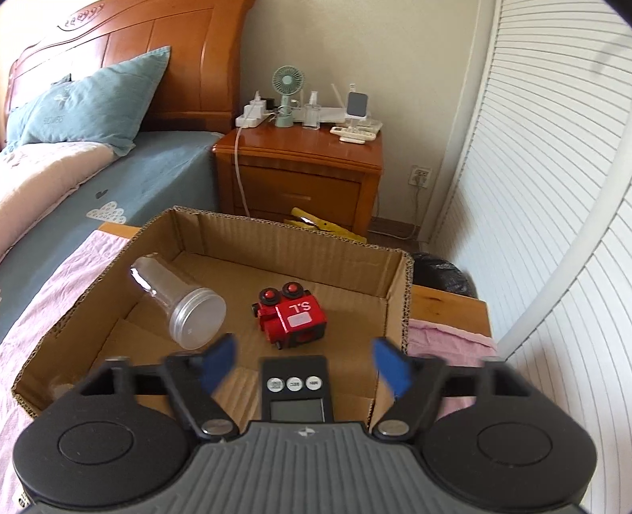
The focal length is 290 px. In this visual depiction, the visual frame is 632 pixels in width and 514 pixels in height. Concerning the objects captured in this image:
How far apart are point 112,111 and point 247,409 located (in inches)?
38.03

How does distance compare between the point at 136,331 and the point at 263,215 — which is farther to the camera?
the point at 263,215

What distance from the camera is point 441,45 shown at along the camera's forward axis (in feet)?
2.614

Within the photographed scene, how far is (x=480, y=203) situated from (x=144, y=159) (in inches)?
40.52

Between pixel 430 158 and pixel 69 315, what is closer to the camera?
pixel 69 315

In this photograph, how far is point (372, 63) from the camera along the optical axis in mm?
899

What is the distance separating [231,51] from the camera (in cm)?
77.4

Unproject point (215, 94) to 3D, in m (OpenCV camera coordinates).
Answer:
(-0.332, -0.550, 0.857)

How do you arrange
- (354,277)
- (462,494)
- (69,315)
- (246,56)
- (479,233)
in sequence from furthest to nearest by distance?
(246,56) → (479,233) → (354,277) → (69,315) → (462,494)

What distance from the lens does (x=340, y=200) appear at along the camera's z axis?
33.18 inches

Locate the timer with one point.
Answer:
(295,394)

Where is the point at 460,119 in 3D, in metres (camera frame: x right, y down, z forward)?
(0.544, -0.523, 0.945)

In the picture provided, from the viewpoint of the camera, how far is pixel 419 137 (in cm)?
104.8

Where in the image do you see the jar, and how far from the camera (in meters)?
(182,307), 0.207 meters

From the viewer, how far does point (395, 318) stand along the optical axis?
9.30 inches

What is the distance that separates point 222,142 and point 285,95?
0.884 ft

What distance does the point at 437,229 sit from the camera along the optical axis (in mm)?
1216

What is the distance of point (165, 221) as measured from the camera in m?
0.288

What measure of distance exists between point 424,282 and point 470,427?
857 millimetres
